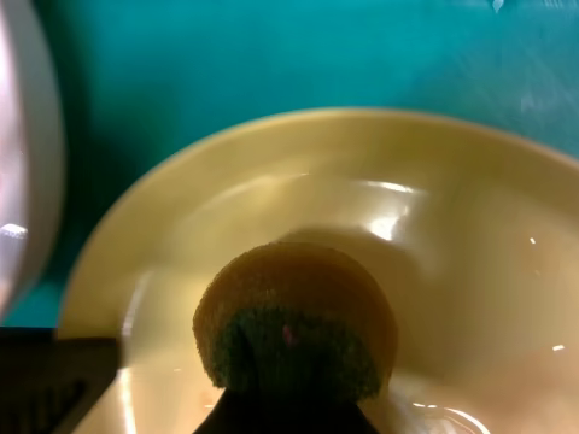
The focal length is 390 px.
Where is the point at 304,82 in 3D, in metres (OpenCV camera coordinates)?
(0.004, -0.037, 0.108)

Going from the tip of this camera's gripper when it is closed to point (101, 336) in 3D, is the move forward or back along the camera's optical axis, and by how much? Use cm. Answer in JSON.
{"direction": "forward", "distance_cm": 3.0}

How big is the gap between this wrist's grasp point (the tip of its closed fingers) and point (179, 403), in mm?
56

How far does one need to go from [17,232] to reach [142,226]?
6.0 cm

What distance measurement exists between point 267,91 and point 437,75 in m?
0.045

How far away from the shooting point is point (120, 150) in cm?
13.1

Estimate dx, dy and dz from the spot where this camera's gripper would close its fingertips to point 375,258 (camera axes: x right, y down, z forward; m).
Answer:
(0.024, -0.023, 0.011)

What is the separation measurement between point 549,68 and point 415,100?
0.029 m

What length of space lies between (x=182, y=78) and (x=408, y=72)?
67 mm

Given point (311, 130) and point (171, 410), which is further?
point (171, 410)

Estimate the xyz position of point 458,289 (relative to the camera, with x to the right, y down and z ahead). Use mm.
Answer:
(43, 19, 100)

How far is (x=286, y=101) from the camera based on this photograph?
0.361ft

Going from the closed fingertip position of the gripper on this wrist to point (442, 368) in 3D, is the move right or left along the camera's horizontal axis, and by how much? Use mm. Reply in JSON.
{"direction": "right", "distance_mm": 41}

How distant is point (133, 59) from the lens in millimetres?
125

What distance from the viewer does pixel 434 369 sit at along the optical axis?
104 mm

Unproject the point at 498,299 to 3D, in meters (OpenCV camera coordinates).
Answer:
(0.052, 0.020, 0.097)

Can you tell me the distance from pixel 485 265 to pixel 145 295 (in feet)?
0.333

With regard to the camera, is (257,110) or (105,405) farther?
(105,405)

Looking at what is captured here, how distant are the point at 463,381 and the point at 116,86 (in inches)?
5.40

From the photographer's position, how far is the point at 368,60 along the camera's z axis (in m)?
0.101

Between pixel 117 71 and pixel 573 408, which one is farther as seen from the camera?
pixel 117 71

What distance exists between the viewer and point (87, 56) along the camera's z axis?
0.131 meters

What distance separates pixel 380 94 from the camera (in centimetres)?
10.1

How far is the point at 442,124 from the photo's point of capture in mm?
96

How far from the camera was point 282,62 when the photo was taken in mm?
109
